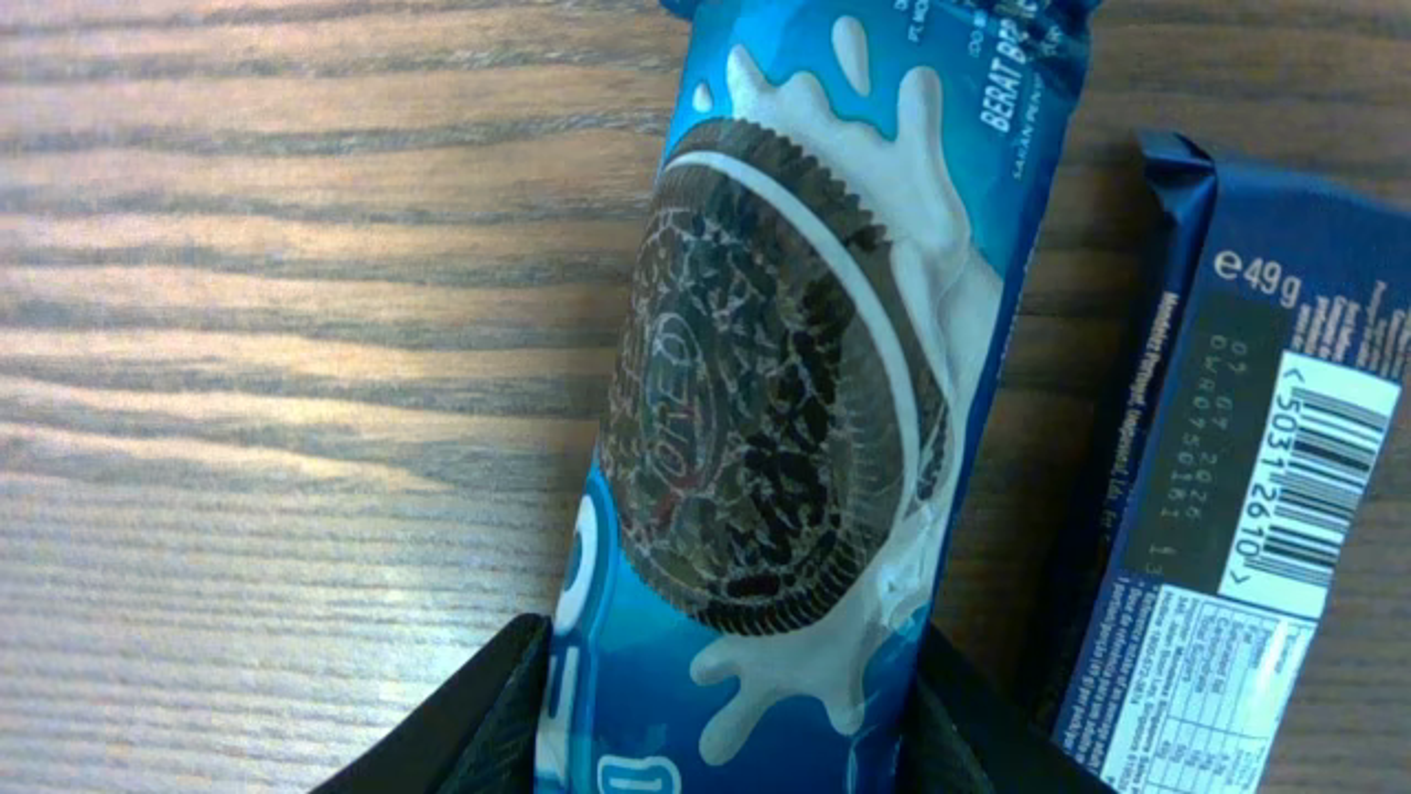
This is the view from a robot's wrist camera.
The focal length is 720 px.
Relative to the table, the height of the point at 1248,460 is 21 mm.
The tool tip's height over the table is 17 mm.
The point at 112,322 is 0 mm above the table.
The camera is 110 mm above the table.
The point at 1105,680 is 22 mm above the table.
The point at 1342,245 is 18 mm above the table.
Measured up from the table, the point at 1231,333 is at 20 mm.
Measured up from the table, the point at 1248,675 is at 21 mm.
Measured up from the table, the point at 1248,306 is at 20 mm.
